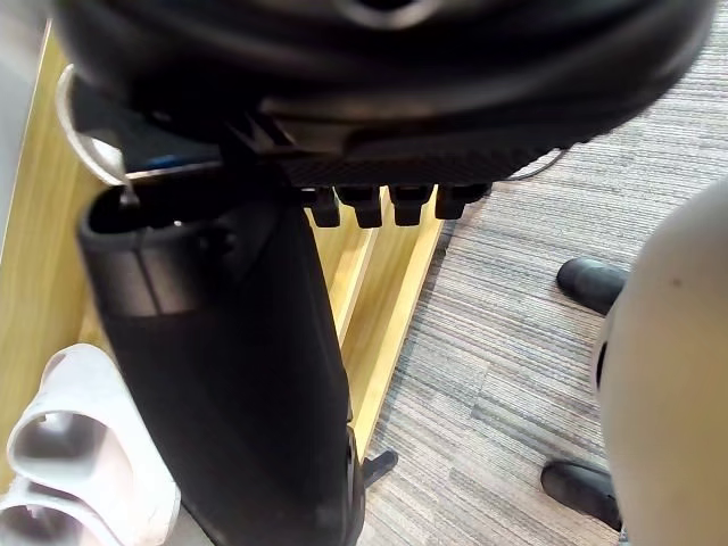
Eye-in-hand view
Find out if pixel <453, 338> is farther than 130 cm from the camera
Write 1 for yes and 0 for no.
Answer:
0
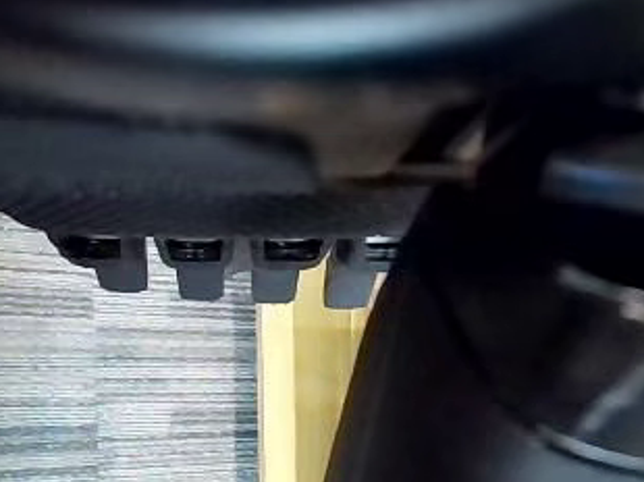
Find out if pixel <117, 354> is farther than 20 cm from the camera
Write 1 for yes and 0 for no.
Answer:
1
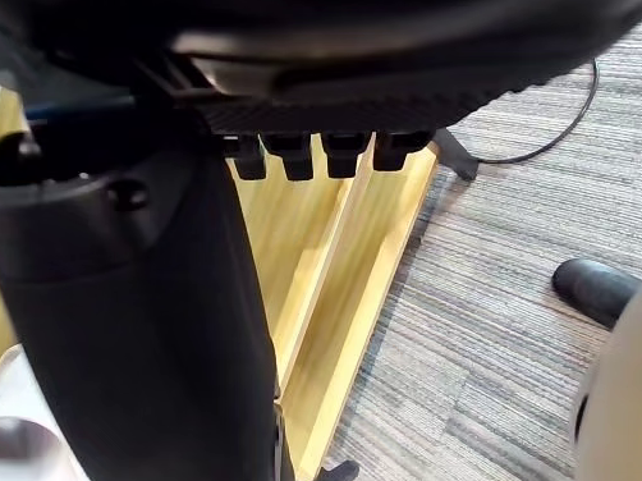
Find out if pixel <411, 296> is farther than 37 cm from the camera
Write 1 for yes and 0 for no.
Answer:
1
